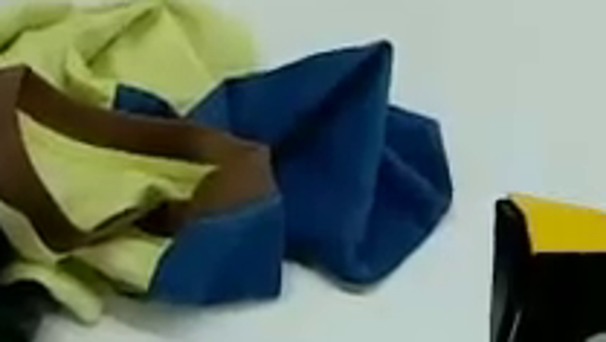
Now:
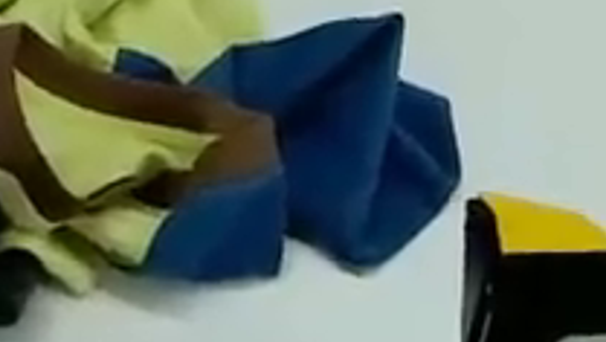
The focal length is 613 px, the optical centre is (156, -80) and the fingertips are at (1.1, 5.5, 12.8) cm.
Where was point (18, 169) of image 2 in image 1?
[25, 205]
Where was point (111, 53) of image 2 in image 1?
[110, 89]
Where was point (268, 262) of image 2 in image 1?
[269, 285]
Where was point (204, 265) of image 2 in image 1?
[208, 290]
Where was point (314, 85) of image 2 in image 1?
[307, 114]
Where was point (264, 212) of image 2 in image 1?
[263, 238]
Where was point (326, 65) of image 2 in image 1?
[317, 94]
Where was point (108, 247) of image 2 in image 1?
[114, 276]
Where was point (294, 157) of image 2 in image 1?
[290, 185]
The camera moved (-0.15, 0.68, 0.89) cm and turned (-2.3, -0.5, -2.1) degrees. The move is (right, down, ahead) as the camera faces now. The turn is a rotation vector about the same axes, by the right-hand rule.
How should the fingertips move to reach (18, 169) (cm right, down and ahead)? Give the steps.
Same point in image 1: (25, 205)
Lens distortion: too large to triangulate
Estimated depth ≈ 20.6 cm
Right of the camera ≈ -5.0 cm
Down from the camera ≈ 9.1 cm
Offset = (right, down, depth) − fingertips = (-5.0, 9.1, 20.6) − (1.1, 5.5, 12.8) = (-6.1, 3.6, 7.8) cm
Between the fingers? no
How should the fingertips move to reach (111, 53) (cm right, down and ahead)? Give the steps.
Same point in image 1: (110, 89)
Lens distortion: small
Corrected for the turn = (110, 89) rotated by (2.3, 0.5, 2.1) degrees = (110, 61)
Shift in y = 61 − 53 = 8 px, too small to triangulate
Estimated depth ≈ 28.5 cm
Right of the camera = (x − centre x) × depth ÷ focal length = (111 − 156) × 28.5 ÷ 613 = -2.1 cm
Down from the camera = (y − centre y) × depth ÷ focal length = (53 − (-80)) × 28.5 ÷ 613 = 6.2 cm
Offset = (right, down, depth) − fingertips = (-2.1, 6.2, 28.5) − (1.1, 5.5, 12.8) = (-3.2, 0.7, 15.7) cm
Between the fingers? no
